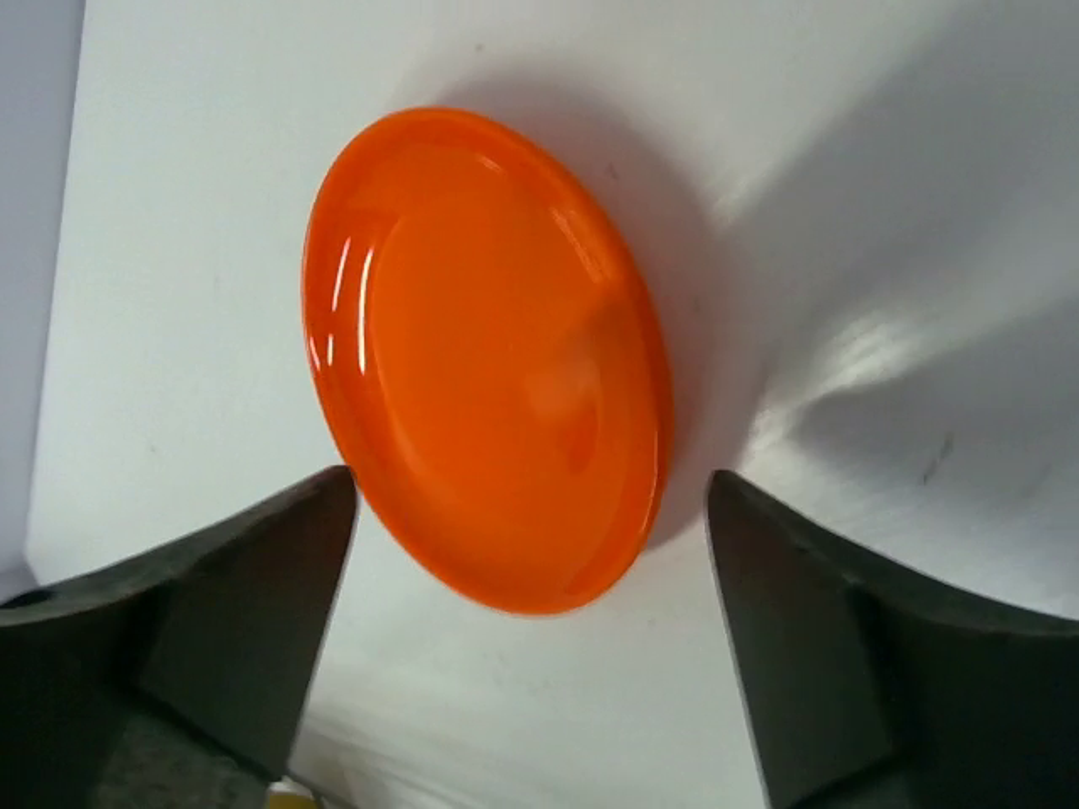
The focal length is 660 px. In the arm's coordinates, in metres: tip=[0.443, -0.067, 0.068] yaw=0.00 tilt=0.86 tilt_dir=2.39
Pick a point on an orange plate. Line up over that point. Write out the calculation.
Orange plate: pixel (489, 354)
Spot straight below the gripper: (627, 435)
Error right in the image ≈ -0.053 m
Error up in the image ≈ 0.012 m
Image right, in the arm's axes = (cos(yaw), sin(yaw)) = (cos(0.00), sin(0.00)) = (1.000, 0.000)
Image up, in the arm's axes = (-sin(yaw), cos(yaw)) = (0.000, 1.000)
Move = error right × image right + error up × image up = -0.053 × (1.000, 0.000) + 0.012 × (0.000, 1.000) = (-0.053, 0.012) m
Target = tip + move = (0.443, -0.067) + (-0.053, 0.012) = (0.390, -0.055) m
Distance to move = √((-0.053)² + 0.012²) = 0.054 m
Already lined up (within 0.02 m)? 0.054 ≥ 0.02, so no
